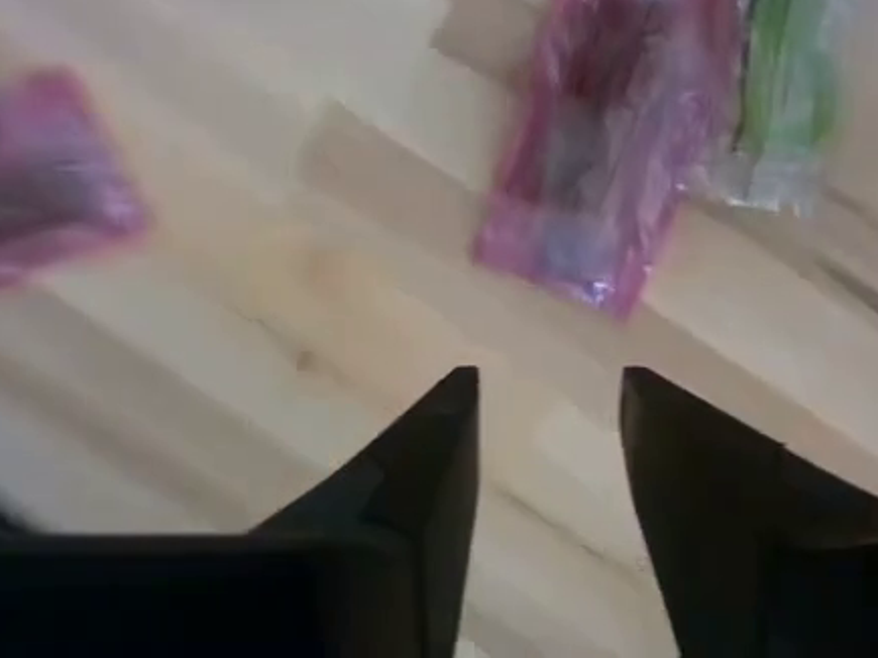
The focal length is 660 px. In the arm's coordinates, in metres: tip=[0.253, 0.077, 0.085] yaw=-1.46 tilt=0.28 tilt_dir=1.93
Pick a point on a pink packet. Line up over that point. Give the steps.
Pink packet: pixel (47, 202)
Where the gripper would land: (627, 226)
Error right in the image ≈ -0.208 m
Error up in the image ≈ -0.005 m (measured in the arm's xy plane; from this camera angle, the point appears above the landing spot)
Image right, in the arm's axes = (cos(yaw), sin(yaw)) = (cos(-1.46), sin(-1.46)) = (0.111, -0.994)
Image up, in the arm's axes = (-sin(yaw), cos(yaw)) = (0.994, 0.111)
Move = error right × image right + error up × image up = -0.208 × (0.111, -0.994) + (-0.005) × (0.994, 0.111) = (-0.028, 0.206) m
Target = tip + move = (0.253, 0.077) + (-0.028, 0.206) = (0.225, 0.283) m
Length of the move = √((-0.028)² + 0.206²) = 0.208 m
Lined up before the move (within 0.02 m)? 0.208 ≥ 0.02, so no
